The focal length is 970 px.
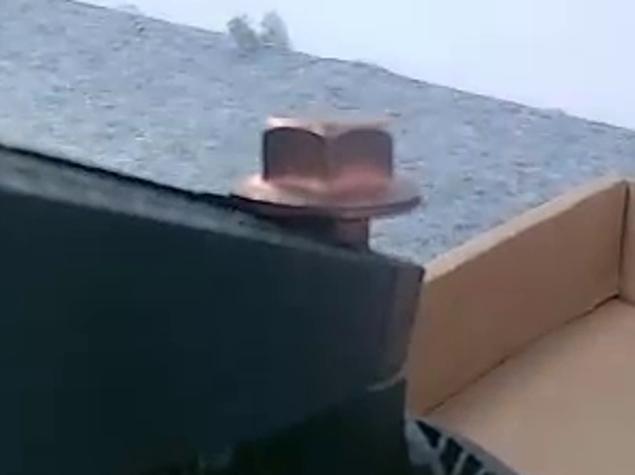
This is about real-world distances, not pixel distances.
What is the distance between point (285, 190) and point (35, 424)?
0.05 metres

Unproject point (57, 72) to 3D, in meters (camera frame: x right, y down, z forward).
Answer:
(-0.126, -0.081, 0.485)

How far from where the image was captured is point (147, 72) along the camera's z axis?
0.49 m

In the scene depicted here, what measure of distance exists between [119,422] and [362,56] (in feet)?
1.49

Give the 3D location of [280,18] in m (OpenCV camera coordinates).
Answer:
(-0.020, -0.119, 0.530)

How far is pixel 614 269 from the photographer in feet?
0.95

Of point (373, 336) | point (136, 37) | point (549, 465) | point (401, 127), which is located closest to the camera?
point (373, 336)

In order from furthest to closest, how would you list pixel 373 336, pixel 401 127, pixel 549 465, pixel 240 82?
pixel 240 82, pixel 401 127, pixel 549 465, pixel 373 336

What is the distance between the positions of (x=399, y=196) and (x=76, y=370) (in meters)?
0.05

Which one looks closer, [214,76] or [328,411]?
[328,411]

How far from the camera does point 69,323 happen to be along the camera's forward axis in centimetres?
6.7

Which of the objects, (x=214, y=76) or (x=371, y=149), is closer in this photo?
(x=371, y=149)

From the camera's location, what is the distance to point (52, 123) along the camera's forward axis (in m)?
0.42

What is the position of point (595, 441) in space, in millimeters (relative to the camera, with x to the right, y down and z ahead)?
(69, 51, 237)

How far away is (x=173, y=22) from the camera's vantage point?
22.57 inches

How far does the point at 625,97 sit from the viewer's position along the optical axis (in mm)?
439

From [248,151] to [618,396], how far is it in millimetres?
200

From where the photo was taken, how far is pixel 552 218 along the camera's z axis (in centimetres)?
25.9

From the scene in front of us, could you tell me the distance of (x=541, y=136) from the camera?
42.9 centimetres

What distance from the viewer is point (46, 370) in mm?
66

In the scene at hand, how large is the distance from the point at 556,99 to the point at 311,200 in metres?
0.38

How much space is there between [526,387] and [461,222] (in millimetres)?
103

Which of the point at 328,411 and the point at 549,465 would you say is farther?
the point at 549,465
